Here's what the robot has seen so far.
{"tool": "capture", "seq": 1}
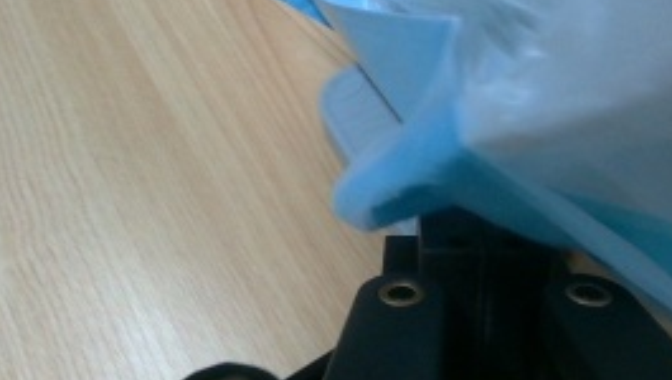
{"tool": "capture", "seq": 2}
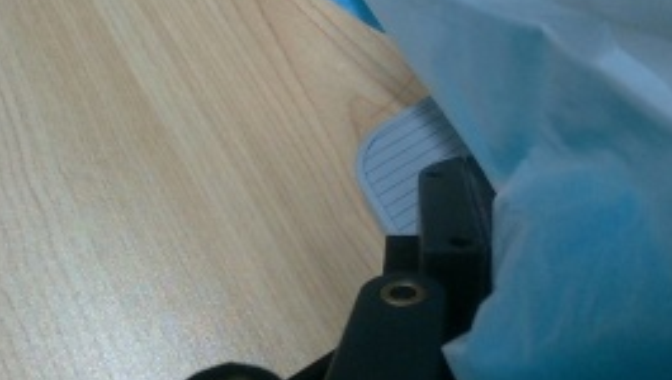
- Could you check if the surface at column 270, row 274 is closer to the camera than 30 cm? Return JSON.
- {"result": true}
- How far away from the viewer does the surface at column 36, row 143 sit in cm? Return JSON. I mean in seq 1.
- {"result_cm": 18.6}
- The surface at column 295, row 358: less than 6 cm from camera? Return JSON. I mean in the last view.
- {"result": false}
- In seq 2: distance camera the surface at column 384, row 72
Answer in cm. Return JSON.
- {"result_cm": 15.8}
